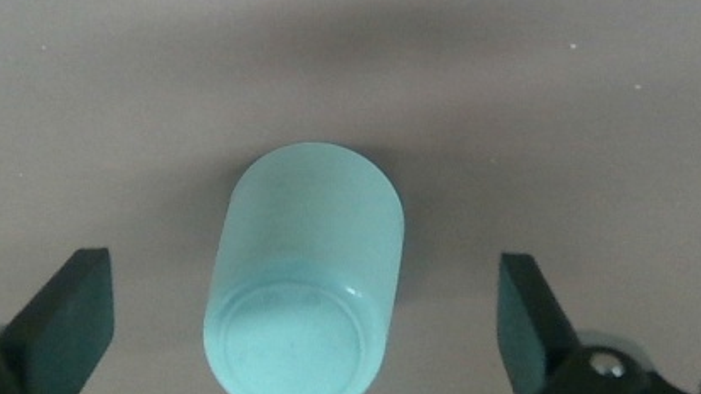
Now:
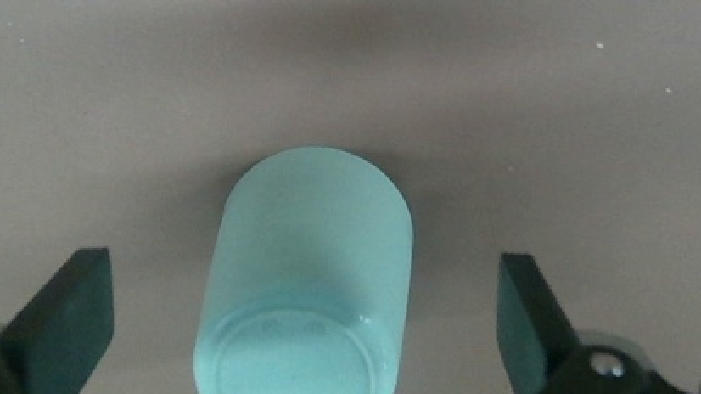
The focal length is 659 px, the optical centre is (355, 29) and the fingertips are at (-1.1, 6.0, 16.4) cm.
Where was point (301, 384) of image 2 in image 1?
[299, 349]
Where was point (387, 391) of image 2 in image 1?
[377, 357]
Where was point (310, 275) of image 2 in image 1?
[307, 254]
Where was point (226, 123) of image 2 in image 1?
[231, 121]
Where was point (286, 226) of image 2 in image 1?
[286, 213]
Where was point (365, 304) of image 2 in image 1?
[357, 281]
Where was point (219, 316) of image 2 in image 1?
[226, 291]
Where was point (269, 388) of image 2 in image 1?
[270, 353]
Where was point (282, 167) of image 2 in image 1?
[282, 161]
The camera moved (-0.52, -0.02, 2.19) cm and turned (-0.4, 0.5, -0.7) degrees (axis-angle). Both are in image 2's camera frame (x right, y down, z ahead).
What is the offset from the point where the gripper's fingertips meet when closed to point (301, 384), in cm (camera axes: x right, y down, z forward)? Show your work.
In image 1: (299, 349)
Lens distortion: small
Without the rotation = (299, 349) rotated by (0.4, -0.5, 0.7) degrees = (290, 343)
Parallax in y = 343 − 384 = -41 px
Pixels from centre = 343 − 29 = 314 px
Depth = (focal length × move down − pixels from centre × move ahead) / parallax = (659 × (-0.02) − 314 × 2.19) / (-41) = (-13.18 − 687.66) / (-41) = -700.84 / (-41) = 17.1 cm
Right of the camera = (x − centre x) × depth / focal length = (301 − 355) × 17.1 / 659 = -1.4 cm
Down from the camera = (y − centre y) × depth / focal length = (384 − 29) × 17.1 / 659 = 9.2 cm
From the fingertips = (right, down, depth) − fingertips = (-1.4, 9.2, 17.1) − (-1.1, 6.0, 16.4) = (-0.3, 3.2, 0.7) cm
Would closing now pinch that exact spot? no
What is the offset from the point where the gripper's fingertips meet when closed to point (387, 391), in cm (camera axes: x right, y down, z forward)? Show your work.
In image 1: (377, 357)
Lens distortion: small
Without the rotation = (377, 357) rotated by (0.4, -0.5, 0.7) degrees = (367, 351)
Parallax in y = 351 − 391 = -40 px
Pixels from centre = 351 − 29 = 322 px
Depth = (focal length × move down − pixels from centre × move ahead) / parallax = (659 × (-0.02) − 322 × 2.19) / (-40) = (-13.18 − 705.18) / (-40) = -718.36 / (-40) = 18.0 cm
Right of the camera = (x − centre x) × depth / focal length = (387 − 355) × 18.0 / 659 = 0.9 cm
Down from the camera = (y − centre y) × depth / focal length = (391 − 29) × 18.0 / 659 = 9.9 cm
From the fingertips = (right, down, depth) − fingertips = (0.9, 9.9, 18.0) − (-1.1, 6.0, 16.4) = (2.0, 3.9, 1.6) cm
Would closing now pinch that exact spot? no
